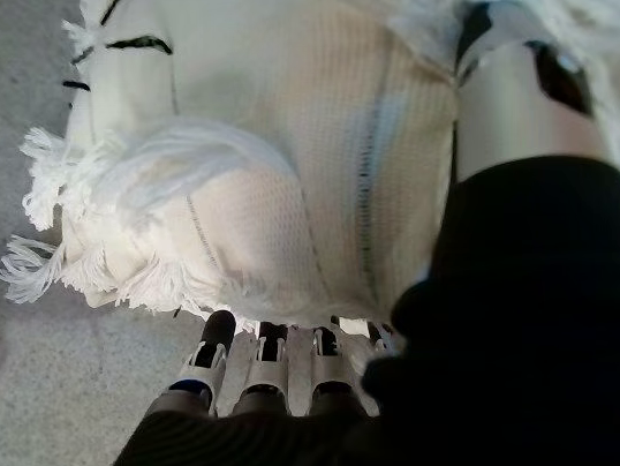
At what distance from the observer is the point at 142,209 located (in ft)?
0.423

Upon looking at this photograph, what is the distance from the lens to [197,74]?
12.0cm

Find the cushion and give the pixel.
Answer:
(277, 118)

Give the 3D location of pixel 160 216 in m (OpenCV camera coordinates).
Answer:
(-0.054, -0.006, 0.128)

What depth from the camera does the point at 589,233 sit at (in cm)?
4.6

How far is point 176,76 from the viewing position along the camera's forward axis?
12.4 cm

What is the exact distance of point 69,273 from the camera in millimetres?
241

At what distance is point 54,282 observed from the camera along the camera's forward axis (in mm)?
257

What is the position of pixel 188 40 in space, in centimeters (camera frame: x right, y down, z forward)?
(-4.2, -6.7, 12.2)

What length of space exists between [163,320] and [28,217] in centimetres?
12.3

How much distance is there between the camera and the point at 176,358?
29.4 cm

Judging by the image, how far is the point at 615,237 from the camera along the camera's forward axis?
0.148 ft
